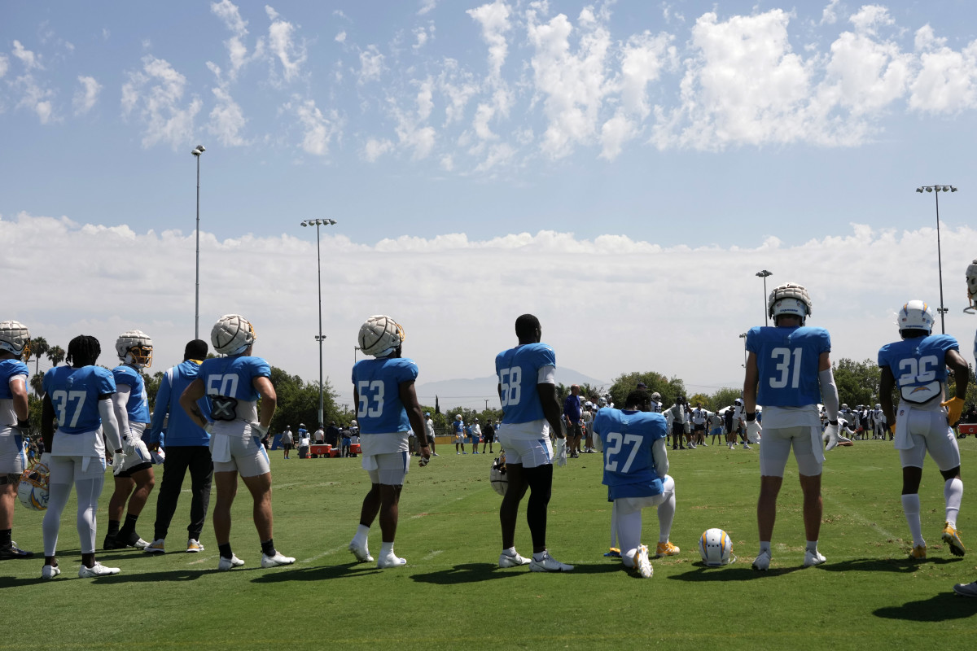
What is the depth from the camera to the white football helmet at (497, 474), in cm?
824.2
